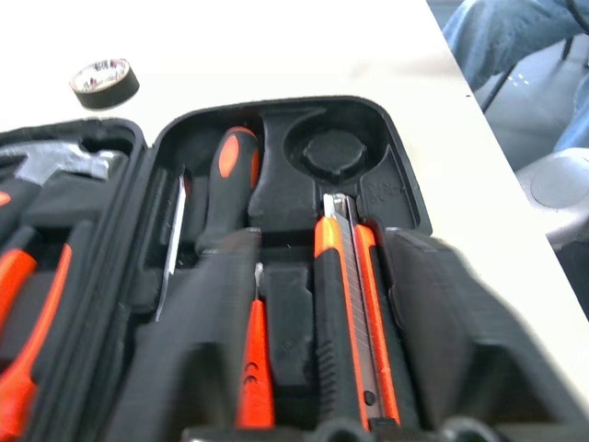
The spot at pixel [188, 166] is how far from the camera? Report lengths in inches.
8.4 inches

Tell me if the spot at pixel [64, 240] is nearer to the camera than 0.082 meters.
no

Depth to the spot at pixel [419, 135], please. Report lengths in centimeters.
22.4 centimeters

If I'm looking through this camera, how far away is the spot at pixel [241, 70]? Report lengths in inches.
11.4 inches

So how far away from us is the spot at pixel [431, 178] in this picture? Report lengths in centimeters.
20.3 centimeters

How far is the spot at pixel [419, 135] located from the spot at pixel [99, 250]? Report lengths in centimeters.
18.9 centimeters

